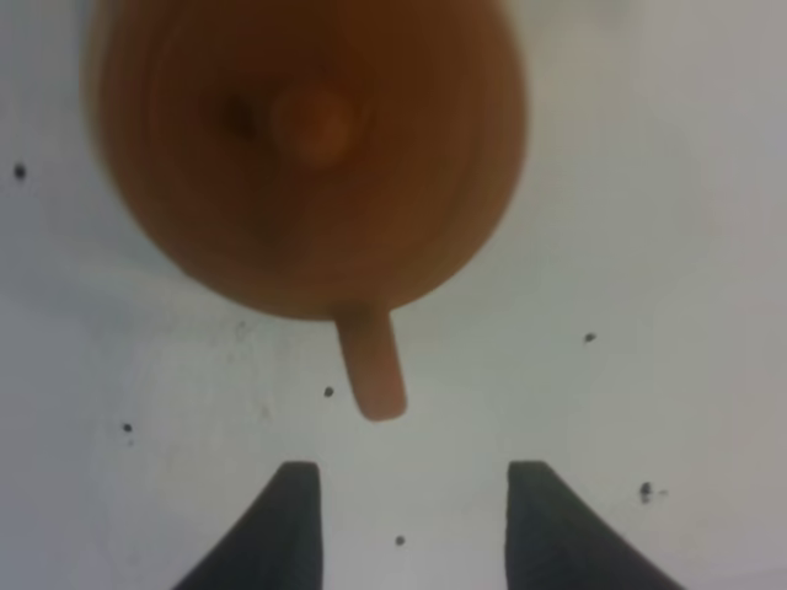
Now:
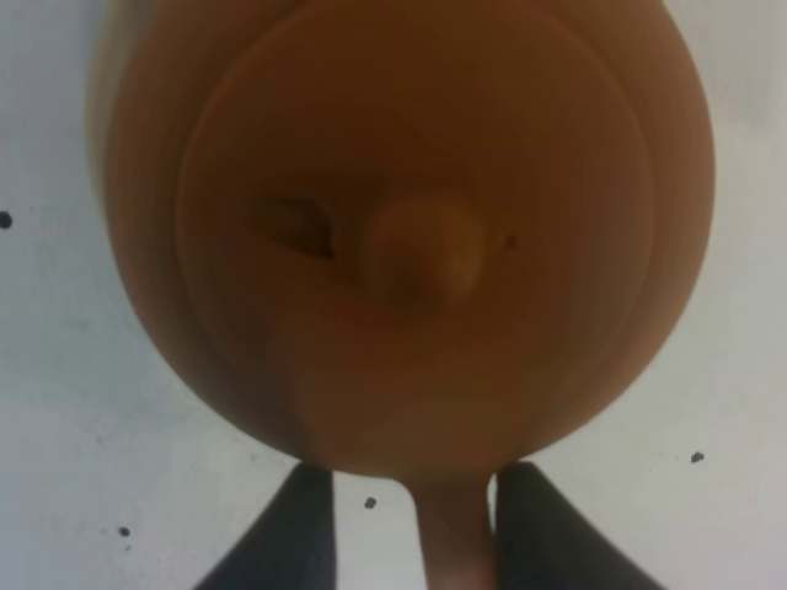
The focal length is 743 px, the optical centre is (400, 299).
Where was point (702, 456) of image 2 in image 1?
[594, 336]
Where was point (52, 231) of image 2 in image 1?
[55, 178]
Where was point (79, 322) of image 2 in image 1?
[80, 254]
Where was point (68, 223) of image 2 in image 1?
[68, 171]
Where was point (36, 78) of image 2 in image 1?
[38, 55]
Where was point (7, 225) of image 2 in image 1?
[23, 175]
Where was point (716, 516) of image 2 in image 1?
[615, 393]
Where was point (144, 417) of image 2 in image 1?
[137, 332]
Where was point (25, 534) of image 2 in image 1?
[43, 441]
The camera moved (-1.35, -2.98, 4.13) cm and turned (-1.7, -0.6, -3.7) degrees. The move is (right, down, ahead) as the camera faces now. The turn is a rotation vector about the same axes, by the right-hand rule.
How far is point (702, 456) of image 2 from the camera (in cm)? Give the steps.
In image 1: (594, 336)
Lens distortion: small
With the camera's turn undone = (594, 336) rotated by (1.7, 0.6, 3.7) degrees = (600, 327)
Disparity in y = 327 - 456 = -129 px
Pixels from centre = 327 - 299 = 28 px
Depth = (focal length * move down - pixels from centre * move ahead) / disparity = (743 * (-2.98) - 28 * 4.13) / (-129) = (-2214.14 - 115.64) / (-129) = -2329.78 / (-129) = 18.1 cm
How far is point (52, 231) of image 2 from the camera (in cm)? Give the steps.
In image 1: (55, 178)
Lens distortion: small
With the camera's turn undone = (55, 178) rotated by (1.7, 0.6, 3.7) degrees = (72, 134)
Disparity in y = 134 - 231 = -97 px
Pixels from centre = 134 - 299 = -165 px
Depth = (focal length * move down - pixels from centre * move ahead) / disparity = (743 * (-2.98) - (-165) * 4.13) / (-97) = (-2214.14 - (-681.45)) / (-97) = -1532.69 / (-97) = 15.8 cm
